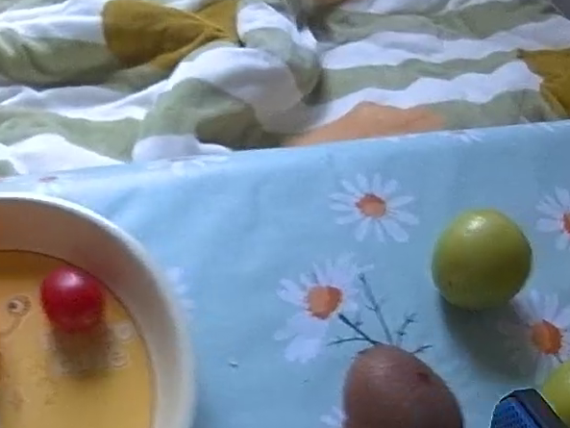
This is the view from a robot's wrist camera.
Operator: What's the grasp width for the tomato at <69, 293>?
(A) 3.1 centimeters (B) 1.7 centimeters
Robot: (A)
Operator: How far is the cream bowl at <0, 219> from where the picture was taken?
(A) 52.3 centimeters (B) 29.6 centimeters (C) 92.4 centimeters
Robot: (B)
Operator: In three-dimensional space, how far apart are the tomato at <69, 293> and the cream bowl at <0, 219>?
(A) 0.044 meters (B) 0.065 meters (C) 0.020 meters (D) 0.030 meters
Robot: (B)
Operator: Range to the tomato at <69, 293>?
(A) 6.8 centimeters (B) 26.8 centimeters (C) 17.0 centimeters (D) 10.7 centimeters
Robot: (B)
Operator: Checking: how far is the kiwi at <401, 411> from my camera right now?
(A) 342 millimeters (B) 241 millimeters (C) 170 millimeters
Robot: (B)
